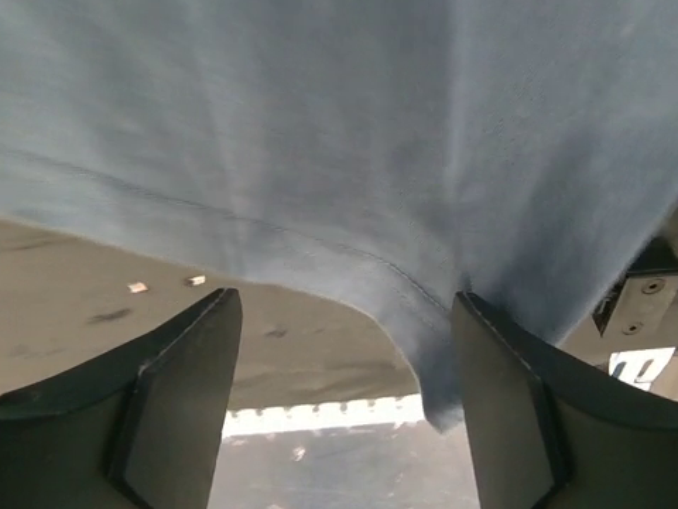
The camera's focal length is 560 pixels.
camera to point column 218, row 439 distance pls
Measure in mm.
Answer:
131 millimeters
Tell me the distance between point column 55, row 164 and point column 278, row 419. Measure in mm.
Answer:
133 millimeters
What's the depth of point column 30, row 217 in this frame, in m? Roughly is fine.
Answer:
0.15 meters
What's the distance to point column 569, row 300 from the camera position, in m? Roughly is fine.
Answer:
0.17 meters
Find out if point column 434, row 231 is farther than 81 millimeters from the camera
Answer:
yes
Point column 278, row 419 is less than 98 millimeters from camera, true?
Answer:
no
